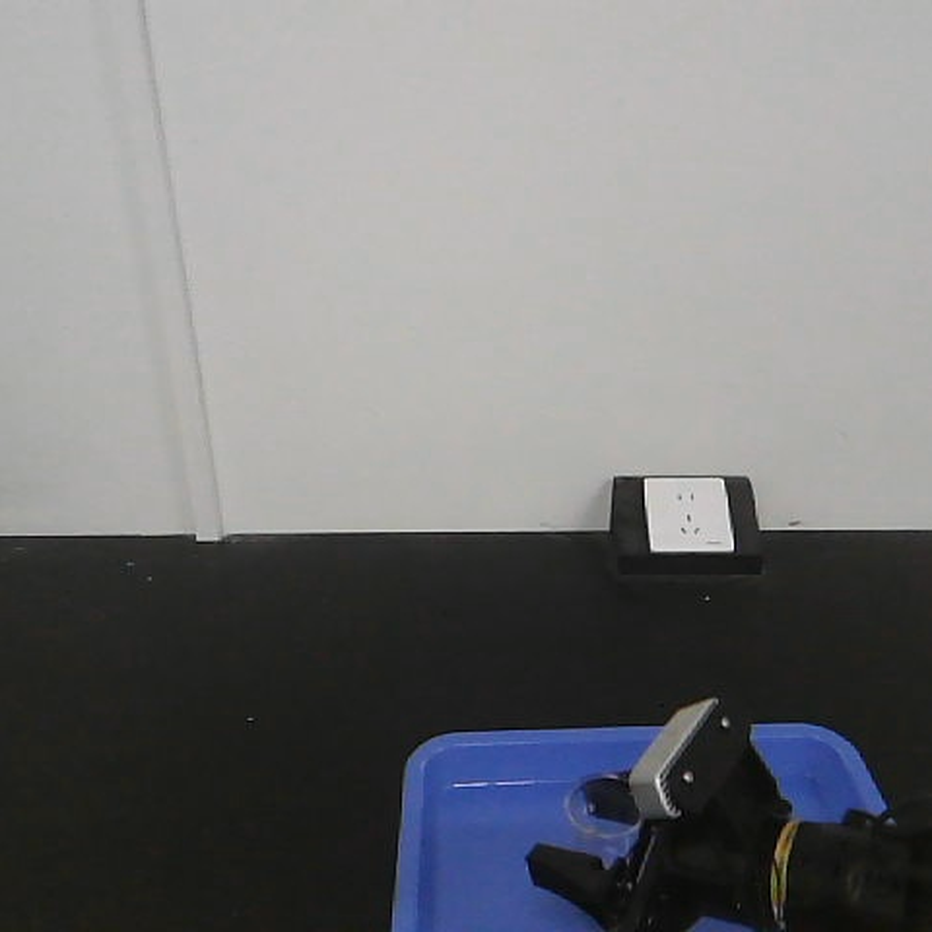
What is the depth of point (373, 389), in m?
0.98
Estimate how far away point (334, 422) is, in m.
0.99
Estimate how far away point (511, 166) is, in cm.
88.7
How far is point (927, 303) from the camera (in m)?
0.96
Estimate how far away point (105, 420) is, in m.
1.00
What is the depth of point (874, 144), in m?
0.89
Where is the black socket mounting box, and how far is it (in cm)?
(663, 527), 96.9 cm
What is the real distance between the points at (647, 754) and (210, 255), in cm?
61.3
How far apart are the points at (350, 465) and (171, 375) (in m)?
0.20
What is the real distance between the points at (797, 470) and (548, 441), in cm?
26.9
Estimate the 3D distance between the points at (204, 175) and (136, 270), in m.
0.12
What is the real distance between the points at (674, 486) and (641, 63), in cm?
41.2
